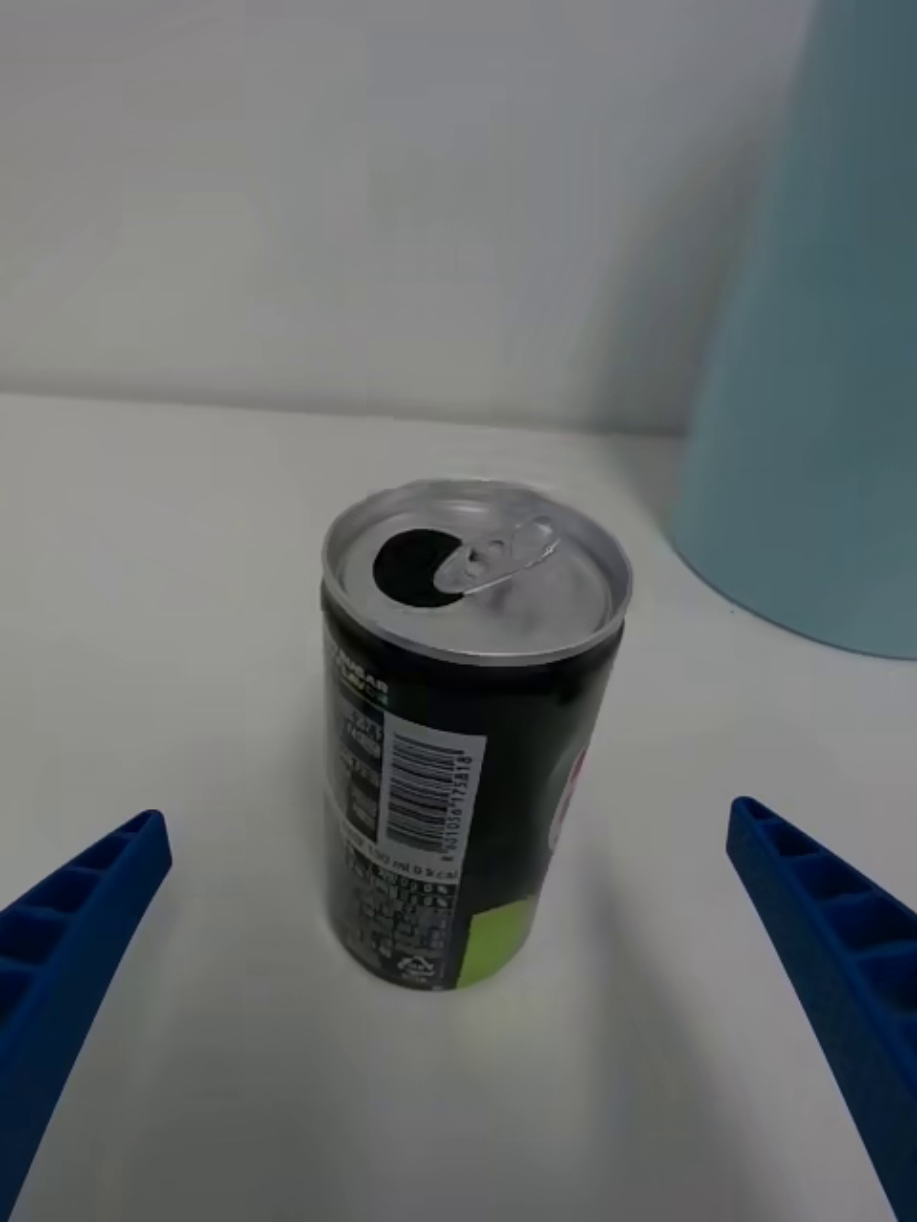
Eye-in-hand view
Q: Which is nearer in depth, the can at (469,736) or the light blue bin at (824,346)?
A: can
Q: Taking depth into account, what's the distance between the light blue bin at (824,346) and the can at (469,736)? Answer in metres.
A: 0.199
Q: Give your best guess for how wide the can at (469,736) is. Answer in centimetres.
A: 4.8
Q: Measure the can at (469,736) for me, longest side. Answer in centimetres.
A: 11.1
